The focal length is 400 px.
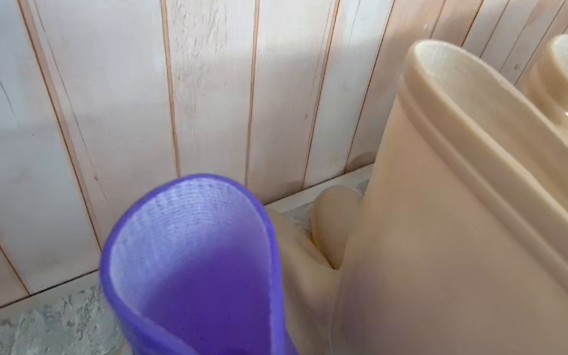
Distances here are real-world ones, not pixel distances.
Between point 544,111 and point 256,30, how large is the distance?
0.667ft

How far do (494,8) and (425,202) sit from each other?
14.25 inches

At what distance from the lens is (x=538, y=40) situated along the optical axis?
53.3 cm

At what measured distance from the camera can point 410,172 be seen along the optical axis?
0.173 metres

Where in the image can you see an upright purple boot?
[197,279]

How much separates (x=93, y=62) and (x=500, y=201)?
243mm

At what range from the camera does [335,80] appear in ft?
1.262

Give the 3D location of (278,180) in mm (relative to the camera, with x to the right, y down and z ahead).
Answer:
(-5, 3, 448)

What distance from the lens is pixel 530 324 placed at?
0.146 m

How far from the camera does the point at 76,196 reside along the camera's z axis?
326 millimetres

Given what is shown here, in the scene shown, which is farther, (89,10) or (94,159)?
(94,159)

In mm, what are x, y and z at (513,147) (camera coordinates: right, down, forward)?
(86, -11, 144)

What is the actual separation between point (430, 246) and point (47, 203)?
27.8cm

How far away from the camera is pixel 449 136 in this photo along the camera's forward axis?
151 mm

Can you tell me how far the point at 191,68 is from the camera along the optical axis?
30.0 centimetres

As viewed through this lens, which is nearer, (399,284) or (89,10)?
(399,284)

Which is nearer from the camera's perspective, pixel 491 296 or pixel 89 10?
pixel 491 296

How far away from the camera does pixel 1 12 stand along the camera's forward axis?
0.219m
